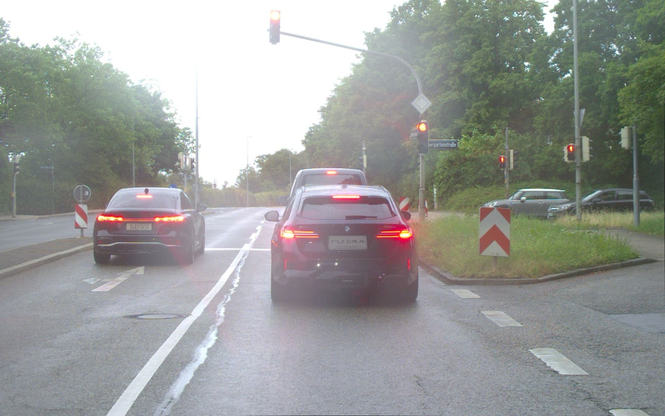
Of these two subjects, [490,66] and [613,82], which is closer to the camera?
[613,82]

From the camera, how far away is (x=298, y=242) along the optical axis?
14.5 m

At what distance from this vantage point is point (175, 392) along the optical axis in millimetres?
8743

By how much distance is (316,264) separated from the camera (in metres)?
14.4

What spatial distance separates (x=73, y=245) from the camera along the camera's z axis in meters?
26.4

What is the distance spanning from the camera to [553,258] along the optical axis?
19.0m

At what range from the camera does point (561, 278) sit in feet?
60.5

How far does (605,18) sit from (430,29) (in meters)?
17.9

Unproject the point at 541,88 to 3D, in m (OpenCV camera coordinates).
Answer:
(12.23, -6.63, 68.75)

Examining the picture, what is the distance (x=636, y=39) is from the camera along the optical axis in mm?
57202

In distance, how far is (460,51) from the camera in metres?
70.3

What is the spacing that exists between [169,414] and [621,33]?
56706 millimetres

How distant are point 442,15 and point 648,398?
6610 cm

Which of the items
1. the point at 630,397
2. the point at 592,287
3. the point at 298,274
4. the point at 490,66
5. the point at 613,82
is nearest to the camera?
the point at 630,397

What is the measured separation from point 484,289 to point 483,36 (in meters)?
53.6

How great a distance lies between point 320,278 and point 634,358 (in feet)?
15.7

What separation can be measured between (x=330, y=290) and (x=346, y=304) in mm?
740

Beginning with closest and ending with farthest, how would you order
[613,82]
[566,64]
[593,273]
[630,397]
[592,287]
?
[630,397], [592,287], [593,273], [613,82], [566,64]

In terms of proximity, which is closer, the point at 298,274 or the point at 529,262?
the point at 298,274

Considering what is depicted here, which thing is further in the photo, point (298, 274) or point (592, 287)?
point (592, 287)

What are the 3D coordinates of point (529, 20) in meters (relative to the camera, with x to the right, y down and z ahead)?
(11.68, -10.67, 69.70)

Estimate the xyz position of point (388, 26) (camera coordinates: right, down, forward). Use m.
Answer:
(3.88, -11.83, 79.82)

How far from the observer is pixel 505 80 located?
67.6 metres
